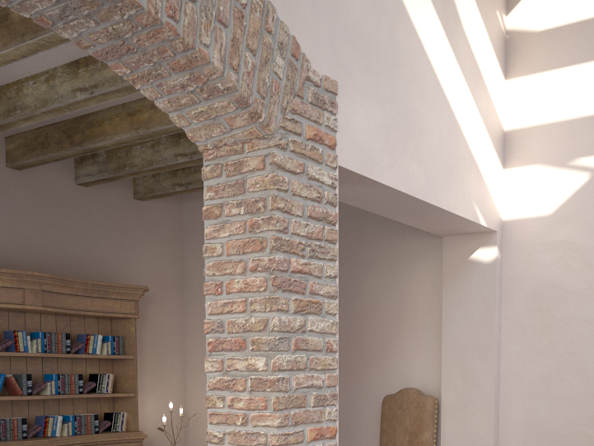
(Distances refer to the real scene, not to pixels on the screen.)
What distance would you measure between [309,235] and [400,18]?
4.57 ft

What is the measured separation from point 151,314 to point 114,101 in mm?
2035

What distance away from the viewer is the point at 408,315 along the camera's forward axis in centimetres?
526

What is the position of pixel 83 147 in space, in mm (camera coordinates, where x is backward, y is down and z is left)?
(-5046, -424, 1297)

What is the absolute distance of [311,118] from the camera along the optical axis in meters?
3.33

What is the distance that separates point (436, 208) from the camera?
14.0ft

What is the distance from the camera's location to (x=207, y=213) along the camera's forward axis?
3.30m

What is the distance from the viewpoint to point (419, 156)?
4.10 metres

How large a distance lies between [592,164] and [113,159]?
10.6 ft

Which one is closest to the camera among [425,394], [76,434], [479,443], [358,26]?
[358,26]

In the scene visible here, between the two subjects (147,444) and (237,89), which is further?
(147,444)

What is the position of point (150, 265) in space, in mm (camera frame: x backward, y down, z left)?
(-6391, 359, 1196)

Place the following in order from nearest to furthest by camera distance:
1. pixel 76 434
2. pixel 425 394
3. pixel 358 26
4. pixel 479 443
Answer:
1. pixel 358 26
2. pixel 479 443
3. pixel 425 394
4. pixel 76 434

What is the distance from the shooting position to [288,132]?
10.5 ft

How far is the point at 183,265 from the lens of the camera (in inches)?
263

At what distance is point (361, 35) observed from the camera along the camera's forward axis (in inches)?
147

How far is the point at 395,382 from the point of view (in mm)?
5229

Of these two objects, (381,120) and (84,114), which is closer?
(381,120)

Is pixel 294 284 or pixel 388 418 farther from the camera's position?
pixel 388 418

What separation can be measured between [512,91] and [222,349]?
9.49ft

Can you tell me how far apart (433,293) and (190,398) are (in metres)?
2.48

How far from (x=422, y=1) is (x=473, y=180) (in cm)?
99

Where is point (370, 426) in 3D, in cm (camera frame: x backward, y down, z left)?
(-529, 144, -52)
